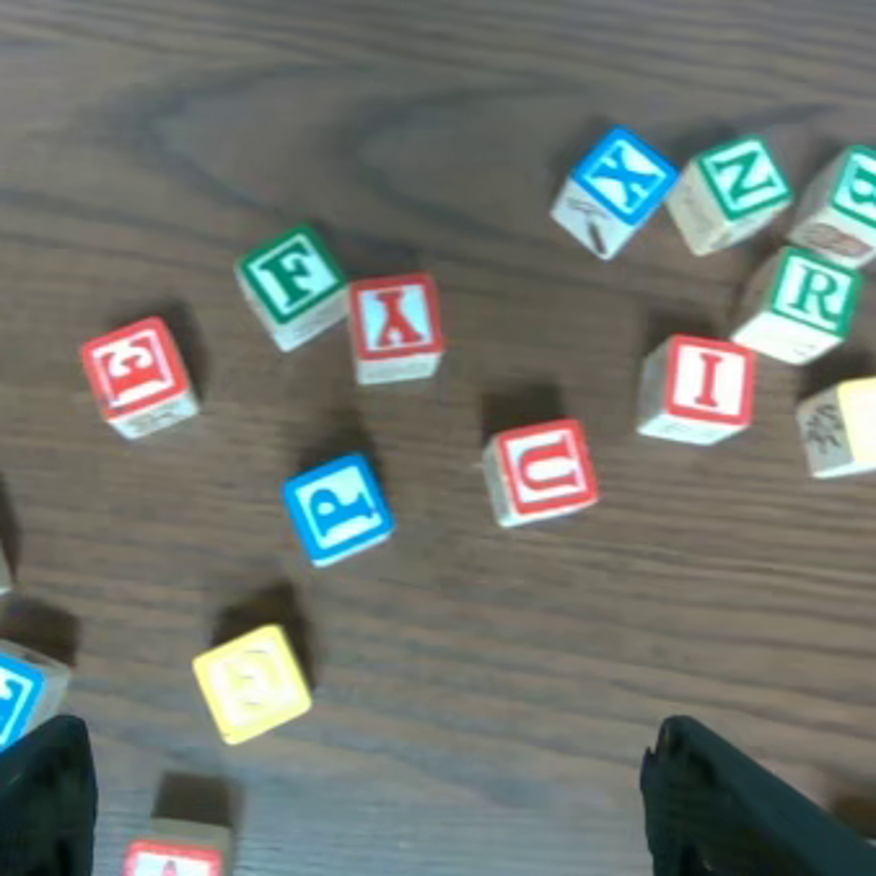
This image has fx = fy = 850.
[request] If the picture were mirrored horizontally, on which side of the red-framed cube located at (130, 358) would the yellow-topped cube located at (866, 426) show up, left or right?
[reply] left
[request] With image x growing to the right, if the target is the yellow-topped cube located at (866, 426) and the gripper is at the red-framed cube located at (130, 358), is the error (target x minus gripper x) positive or negative?
[reply] positive
[request] Which side of the frame should the arm head for if it wants to touch the yellow cube located at (257, 695): left or right?
[reply] left
